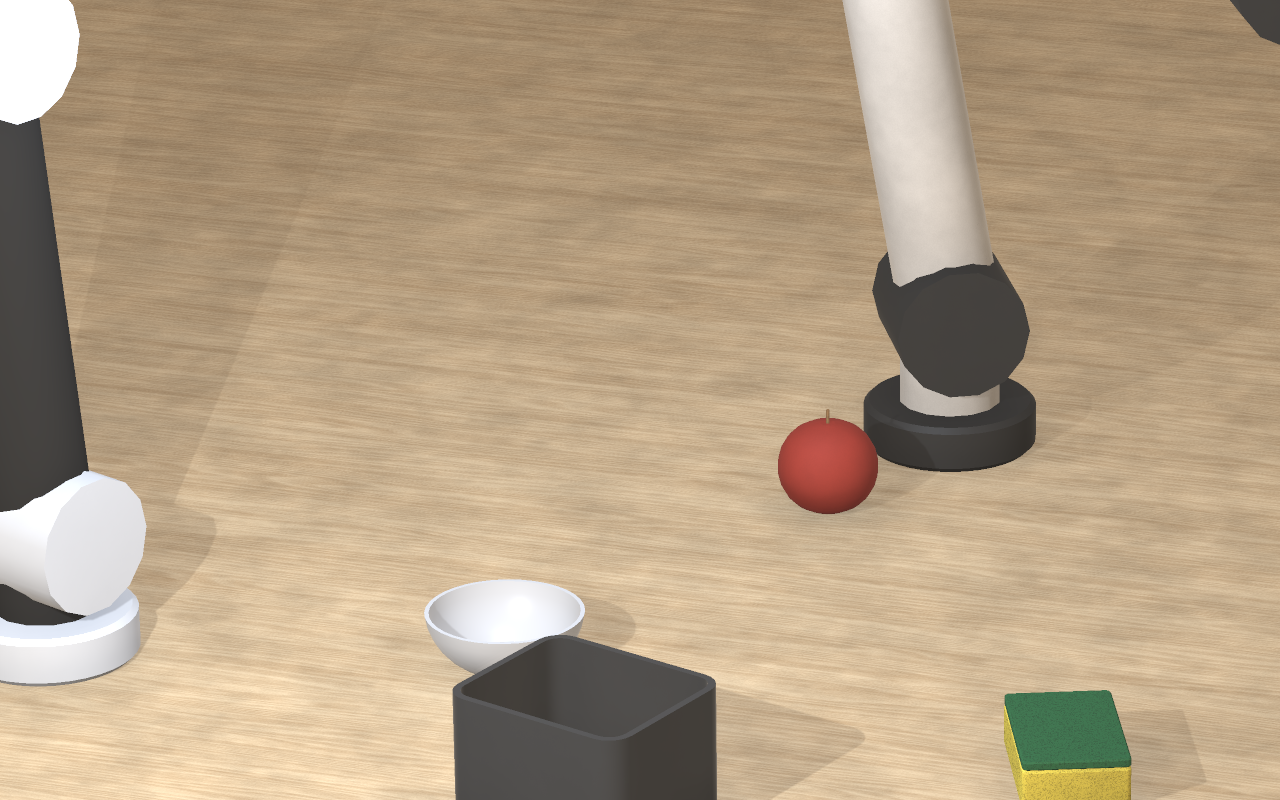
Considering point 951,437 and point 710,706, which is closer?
point 710,706

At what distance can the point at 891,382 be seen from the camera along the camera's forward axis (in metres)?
4.360

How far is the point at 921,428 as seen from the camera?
14.032 ft

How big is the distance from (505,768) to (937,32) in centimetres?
75.6

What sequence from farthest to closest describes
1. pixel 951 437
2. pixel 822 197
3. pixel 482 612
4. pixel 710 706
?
pixel 822 197, pixel 951 437, pixel 482 612, pixel 710 706

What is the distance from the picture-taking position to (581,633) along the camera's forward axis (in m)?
4.023

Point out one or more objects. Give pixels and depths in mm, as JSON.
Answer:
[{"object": "sponge", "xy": [1067, 746], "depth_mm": 3759}]

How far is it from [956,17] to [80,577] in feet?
5.195

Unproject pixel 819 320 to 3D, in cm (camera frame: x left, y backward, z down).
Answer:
(-14.1, -458.1, -6.3)

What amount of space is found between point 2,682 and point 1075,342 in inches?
38.93

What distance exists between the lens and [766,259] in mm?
4712

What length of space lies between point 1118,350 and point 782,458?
1.377 feet

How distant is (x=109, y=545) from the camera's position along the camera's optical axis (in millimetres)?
3953

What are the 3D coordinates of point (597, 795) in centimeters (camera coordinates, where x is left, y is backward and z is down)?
(2.7, -366.8, 24.9)

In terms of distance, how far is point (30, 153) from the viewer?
3.830 m

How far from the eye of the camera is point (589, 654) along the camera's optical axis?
3.792 metres

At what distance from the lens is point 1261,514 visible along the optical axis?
13.790 ft

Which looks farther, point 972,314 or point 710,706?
point 972,314
